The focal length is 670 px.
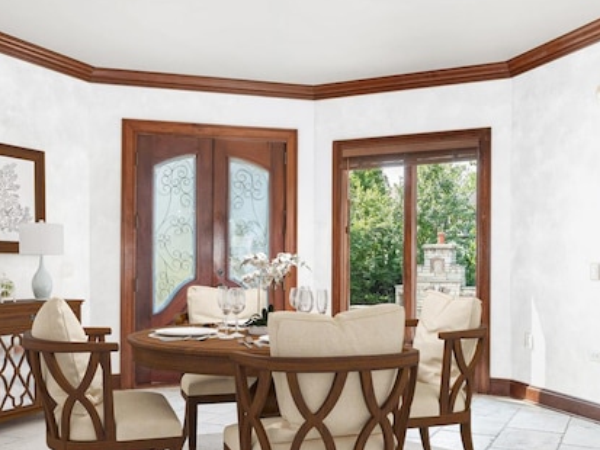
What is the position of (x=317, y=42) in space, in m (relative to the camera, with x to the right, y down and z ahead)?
(0.13, -1.39, 5.19)

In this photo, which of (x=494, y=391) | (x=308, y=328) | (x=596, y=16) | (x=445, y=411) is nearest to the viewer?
(x=308, y=328)

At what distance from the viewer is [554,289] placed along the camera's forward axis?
512 cm

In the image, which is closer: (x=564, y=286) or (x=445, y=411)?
(x=445, y=411)

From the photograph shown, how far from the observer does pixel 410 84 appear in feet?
19.7

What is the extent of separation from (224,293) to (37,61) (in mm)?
3215

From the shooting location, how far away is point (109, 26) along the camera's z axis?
4.84m

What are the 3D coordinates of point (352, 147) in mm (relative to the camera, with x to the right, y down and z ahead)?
(483, -713, 6226)

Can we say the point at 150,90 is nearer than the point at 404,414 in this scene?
No

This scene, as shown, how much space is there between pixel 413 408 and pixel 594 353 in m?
2.37

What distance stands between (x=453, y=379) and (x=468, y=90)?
10.6 ft

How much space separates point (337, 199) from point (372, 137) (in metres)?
0.65

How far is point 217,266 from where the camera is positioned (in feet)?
19.9

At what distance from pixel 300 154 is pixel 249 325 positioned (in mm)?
3216

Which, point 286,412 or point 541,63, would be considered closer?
point 286,412

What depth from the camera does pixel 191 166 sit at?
6050mm

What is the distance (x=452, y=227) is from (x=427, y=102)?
3.69 feet

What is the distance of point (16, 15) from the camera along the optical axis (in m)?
4.62

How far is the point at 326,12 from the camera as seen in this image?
4579 mm

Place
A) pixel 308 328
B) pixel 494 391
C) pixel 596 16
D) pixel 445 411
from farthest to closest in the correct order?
1. pixel 494 391
2. pixel 596 16
3. pixel 445 411
4. pixel 308 328

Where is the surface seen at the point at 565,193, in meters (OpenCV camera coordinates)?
(2.00, -0.23, 5.07)

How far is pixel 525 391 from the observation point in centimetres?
533

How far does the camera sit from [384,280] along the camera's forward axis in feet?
20.2
